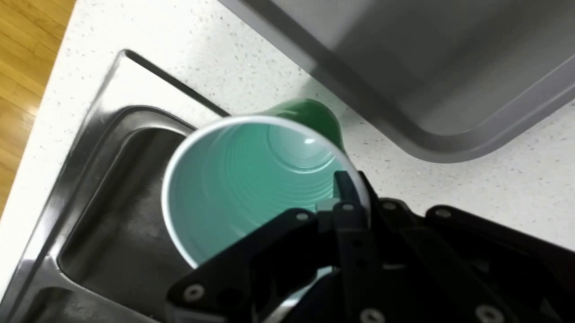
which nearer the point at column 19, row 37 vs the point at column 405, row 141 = The point at column 405, row 141
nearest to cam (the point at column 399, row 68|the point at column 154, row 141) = The point at column 399, row 68
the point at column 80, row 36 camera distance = 27 centimeters
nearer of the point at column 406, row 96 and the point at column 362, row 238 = The point at column 362, row 238
